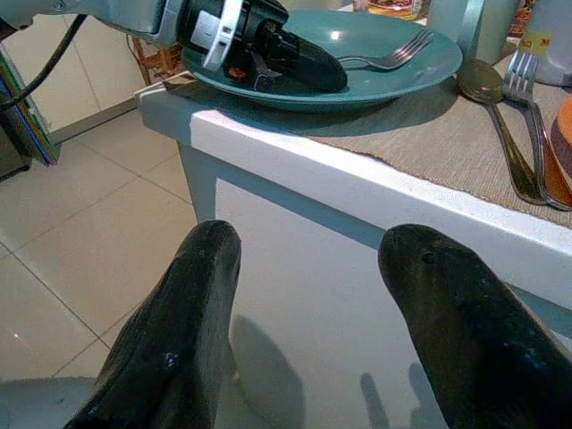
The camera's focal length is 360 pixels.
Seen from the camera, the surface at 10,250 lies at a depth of 123cm.
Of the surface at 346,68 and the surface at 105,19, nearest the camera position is the surface at 105,19.
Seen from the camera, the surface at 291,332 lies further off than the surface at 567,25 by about 17cm.
